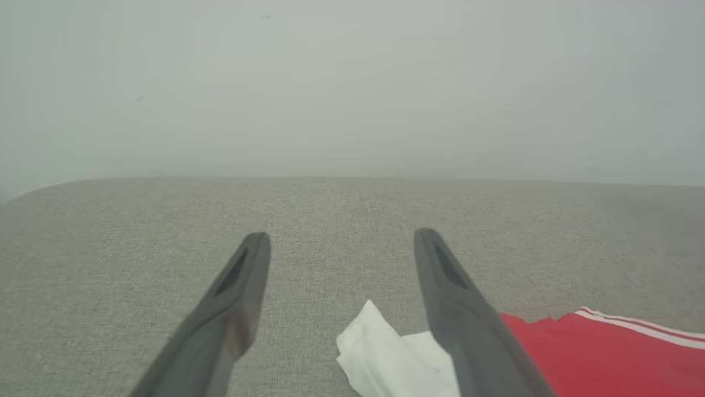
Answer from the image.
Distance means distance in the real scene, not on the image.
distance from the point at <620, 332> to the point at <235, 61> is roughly 55.6 cm
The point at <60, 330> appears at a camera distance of 24.3 cm.
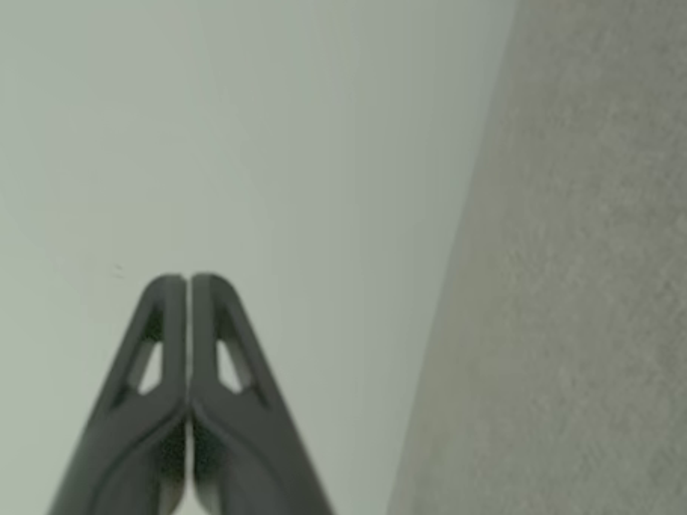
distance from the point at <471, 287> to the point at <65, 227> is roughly 40.4 cm
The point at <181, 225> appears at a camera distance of 67.3 cm.
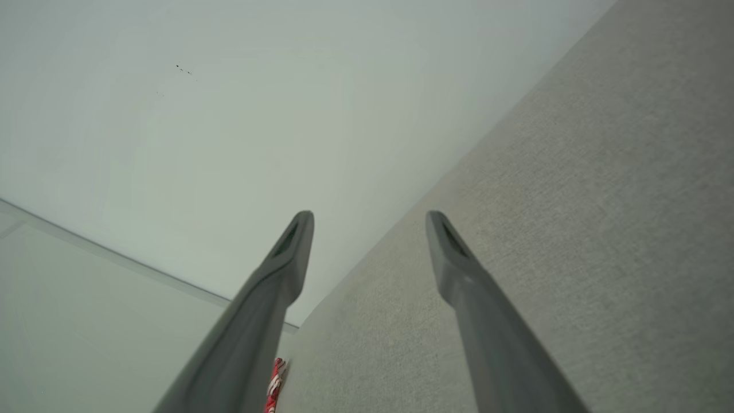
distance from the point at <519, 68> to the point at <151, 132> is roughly 82.5 cm
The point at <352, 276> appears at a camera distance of 55.4 cm.
